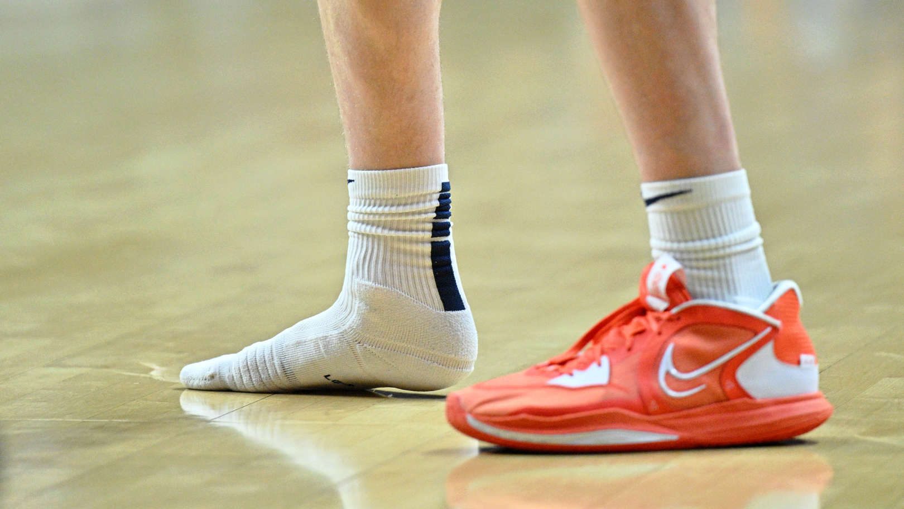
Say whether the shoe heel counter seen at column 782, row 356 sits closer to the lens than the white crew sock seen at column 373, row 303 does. Yep.
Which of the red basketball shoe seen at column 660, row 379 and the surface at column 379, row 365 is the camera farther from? The surface at column 379, row 365.
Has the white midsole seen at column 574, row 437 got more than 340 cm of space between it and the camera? Nope.
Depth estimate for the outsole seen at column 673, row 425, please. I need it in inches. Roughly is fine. 57 in.
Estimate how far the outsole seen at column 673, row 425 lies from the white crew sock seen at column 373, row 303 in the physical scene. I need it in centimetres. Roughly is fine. 39 cm.
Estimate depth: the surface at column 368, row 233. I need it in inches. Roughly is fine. 69 in.
